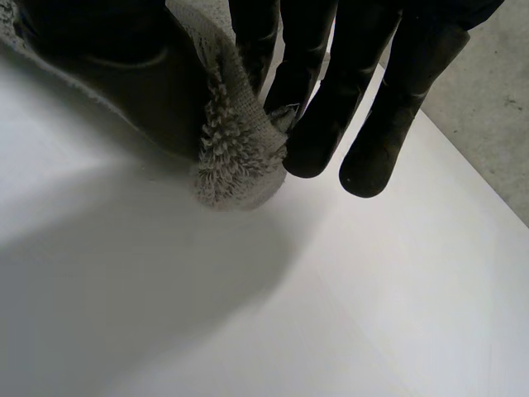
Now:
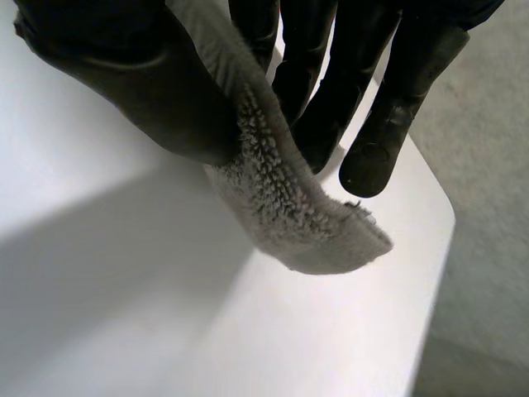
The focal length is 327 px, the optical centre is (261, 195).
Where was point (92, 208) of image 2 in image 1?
[103, 251]
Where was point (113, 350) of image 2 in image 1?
out of view
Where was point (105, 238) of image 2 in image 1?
[124, 304]
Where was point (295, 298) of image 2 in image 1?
[423, 385]
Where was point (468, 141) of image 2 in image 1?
out of view
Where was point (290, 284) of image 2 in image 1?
[410, 361]
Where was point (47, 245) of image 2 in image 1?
[16, 323]
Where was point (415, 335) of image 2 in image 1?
out of view
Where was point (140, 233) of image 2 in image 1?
[182, 292]
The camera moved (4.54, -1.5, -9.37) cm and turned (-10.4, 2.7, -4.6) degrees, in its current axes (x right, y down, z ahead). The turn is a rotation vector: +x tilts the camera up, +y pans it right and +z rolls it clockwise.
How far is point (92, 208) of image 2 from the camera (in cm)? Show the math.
Match in image 1: (103, 251)
Lens distortion: small
With the camera's turn undone = (103, 251) rotated by (10.4, -2.7, 4.6) degrees = (84, 178)
Parallax in y = 178 - 208 = -30 px
Pixels from centre = 178 - 195 = -17 px
Depth = (focal length * move down - pixels from centre * move ahead) / parallax = (327 * (-1.5) - (-17) * (-9.37)) / (-30) = (-490.5 - 159.29) / (-30) = -649.79 / (-30) = 21.7 cm
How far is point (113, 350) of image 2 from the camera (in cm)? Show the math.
Match in image 1: out of view, so can't triangulate
Depth: about 20.4 cm
